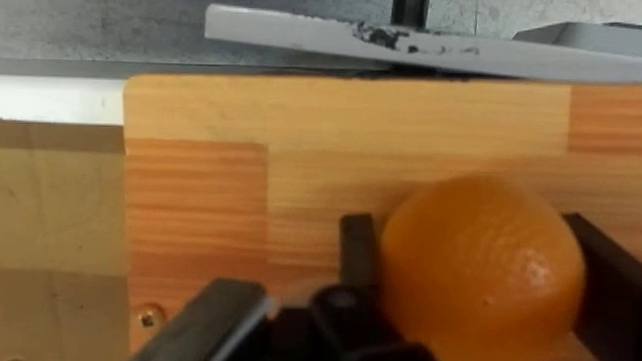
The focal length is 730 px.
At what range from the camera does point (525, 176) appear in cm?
16.7

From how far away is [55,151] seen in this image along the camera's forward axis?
10.83 inches

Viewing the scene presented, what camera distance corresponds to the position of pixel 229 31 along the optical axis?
18.9cm

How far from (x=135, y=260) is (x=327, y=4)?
566 millimetres

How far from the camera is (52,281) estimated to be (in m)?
0.293

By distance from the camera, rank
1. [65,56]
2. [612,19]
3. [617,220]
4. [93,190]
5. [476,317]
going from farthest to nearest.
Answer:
[65,56]
[612,19]
[93,190]
[617,220]
[476,317]

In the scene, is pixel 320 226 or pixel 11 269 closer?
pixel 320 226

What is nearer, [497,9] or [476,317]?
[476,317]

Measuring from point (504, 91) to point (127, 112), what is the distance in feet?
0.299

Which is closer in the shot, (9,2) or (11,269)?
(11,269)

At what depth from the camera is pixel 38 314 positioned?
0.299 m

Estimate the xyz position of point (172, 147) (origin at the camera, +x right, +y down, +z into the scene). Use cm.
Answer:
(-3.6, -0.8, 18.0)

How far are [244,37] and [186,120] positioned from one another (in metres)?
0.028

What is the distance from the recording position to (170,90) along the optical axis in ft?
0.586

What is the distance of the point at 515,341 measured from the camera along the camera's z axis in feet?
0.465

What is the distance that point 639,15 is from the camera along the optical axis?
2.203 feet

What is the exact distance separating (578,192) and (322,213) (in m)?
0.060

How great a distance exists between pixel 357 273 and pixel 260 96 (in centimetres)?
5.8

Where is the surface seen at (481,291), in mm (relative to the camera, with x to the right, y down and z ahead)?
(31, 22, 140)

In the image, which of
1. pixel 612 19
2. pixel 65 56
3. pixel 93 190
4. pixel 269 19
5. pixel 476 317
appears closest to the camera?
pixel 476 317

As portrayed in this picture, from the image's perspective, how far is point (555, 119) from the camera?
16.4 cm

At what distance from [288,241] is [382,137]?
3.5 cm

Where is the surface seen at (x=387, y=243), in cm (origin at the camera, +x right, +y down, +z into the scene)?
(1.4, 1.3, 15.3)
